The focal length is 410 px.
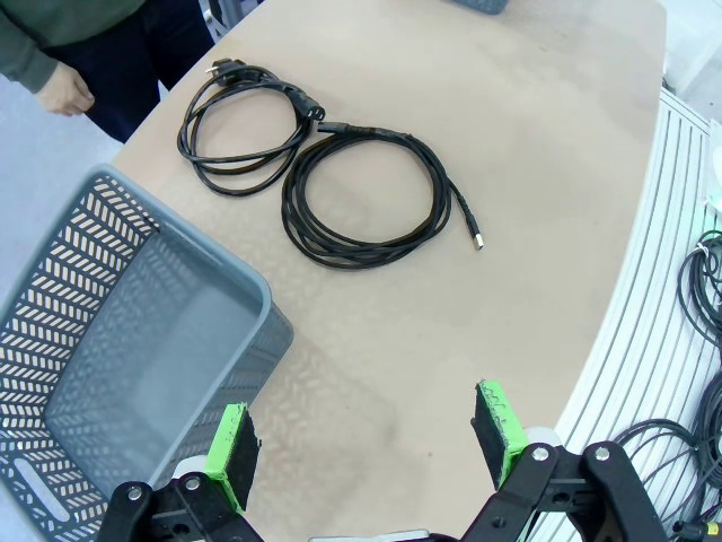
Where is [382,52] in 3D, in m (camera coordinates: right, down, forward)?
(0.029, -0.287, 0.470)

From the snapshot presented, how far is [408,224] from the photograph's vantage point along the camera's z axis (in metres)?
0.40

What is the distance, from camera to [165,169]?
43.8cm

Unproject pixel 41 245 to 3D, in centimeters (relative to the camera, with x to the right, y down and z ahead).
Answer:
(-28.2, -2.7, 28.2)

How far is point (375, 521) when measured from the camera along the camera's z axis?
0.33 m

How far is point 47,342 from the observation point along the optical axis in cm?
33.4

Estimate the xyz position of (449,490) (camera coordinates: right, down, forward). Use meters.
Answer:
(0.082, 0.196, 0.333)

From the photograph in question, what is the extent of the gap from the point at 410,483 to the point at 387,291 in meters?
0.18

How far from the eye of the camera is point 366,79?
18.02 inches

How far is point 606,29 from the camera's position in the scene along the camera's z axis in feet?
1.58

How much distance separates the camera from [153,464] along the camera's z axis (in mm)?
344

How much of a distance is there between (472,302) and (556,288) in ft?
0.30

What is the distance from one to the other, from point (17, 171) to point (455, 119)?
2033mm

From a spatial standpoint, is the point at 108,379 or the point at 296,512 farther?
the point at 108,379

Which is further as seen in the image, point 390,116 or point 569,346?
point 390,116

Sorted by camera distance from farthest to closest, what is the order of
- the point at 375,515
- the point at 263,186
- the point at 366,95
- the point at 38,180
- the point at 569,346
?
1. the point at 38,180
2. the point at 366,95
3. the point at 263,186
4. the point at 569,346
5. the point at 375,515

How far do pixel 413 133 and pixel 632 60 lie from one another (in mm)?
399

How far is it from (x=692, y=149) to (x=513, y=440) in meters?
0.82

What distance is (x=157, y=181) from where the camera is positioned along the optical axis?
435mm

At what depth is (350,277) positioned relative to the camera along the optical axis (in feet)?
1.28

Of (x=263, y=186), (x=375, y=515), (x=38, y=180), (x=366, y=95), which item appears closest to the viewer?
(x=375, y=515)

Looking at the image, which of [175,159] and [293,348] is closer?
[293,348]

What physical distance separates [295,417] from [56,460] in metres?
0.28
